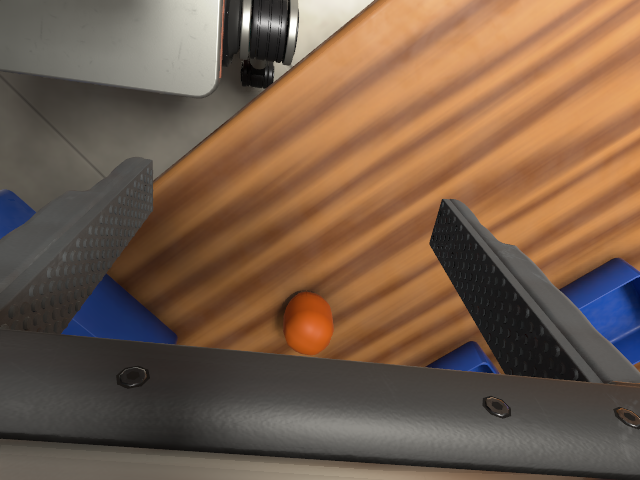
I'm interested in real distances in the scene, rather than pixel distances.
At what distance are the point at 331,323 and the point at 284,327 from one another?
2.28 inches

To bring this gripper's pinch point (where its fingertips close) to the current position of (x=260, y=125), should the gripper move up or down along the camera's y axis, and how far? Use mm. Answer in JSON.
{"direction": "up", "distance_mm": 111}

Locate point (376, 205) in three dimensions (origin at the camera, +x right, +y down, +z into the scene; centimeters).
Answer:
(6.9, -4.2, 55.6)

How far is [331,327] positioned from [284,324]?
59 mm

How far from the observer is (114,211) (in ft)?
0.509

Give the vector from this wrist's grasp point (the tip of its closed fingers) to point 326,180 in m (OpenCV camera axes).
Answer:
(0.017, -0.054, 0.332)

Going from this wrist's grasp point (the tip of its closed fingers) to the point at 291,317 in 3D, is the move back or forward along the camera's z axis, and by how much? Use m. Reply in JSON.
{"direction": "forward", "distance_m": 0.343}

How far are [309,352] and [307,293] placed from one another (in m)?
0.075

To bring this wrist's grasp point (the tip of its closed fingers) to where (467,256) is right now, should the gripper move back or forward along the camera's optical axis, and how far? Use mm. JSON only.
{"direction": "back", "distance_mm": 33}

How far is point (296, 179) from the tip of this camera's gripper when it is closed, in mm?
334

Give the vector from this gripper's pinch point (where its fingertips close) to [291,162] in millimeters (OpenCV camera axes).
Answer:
(-23, -73, 320)

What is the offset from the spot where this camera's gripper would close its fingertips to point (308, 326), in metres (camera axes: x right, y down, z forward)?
(-0.004, 0.118, 0.328)

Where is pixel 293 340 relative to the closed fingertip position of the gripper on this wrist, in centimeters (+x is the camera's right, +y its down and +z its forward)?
(-2.2, 13.6, 33.4)

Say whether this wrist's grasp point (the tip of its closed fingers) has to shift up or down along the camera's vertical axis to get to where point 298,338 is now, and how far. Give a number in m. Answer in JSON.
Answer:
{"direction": "down", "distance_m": 0.133}

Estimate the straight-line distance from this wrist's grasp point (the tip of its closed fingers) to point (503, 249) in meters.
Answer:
0.090

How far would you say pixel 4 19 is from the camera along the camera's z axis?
0.563 m

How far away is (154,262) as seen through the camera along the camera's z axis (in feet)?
1.888

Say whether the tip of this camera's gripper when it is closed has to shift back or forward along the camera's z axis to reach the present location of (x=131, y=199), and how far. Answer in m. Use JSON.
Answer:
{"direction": "back", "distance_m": 0.035}

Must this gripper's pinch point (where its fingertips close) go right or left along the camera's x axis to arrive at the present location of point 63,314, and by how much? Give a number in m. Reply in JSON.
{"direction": "left", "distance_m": 0.060}

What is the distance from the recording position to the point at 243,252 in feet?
1.889
